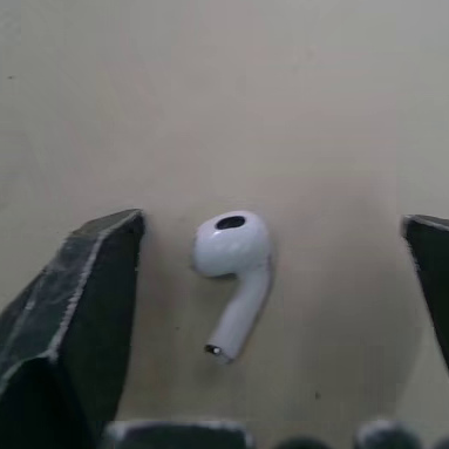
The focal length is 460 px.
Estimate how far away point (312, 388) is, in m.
0.106
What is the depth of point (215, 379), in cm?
10.4
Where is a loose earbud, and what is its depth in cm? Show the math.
Pixel: (240, 245)
Opposite edges: (233, 211), (233, 359)
Size in pixels = 359 - 211 = 148 px
True size ~ 3.5 cm
Depth = focal length * true size / size in pixels = 460 * 3.5 / 148 = 10.9 cm
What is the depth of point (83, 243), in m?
0.075
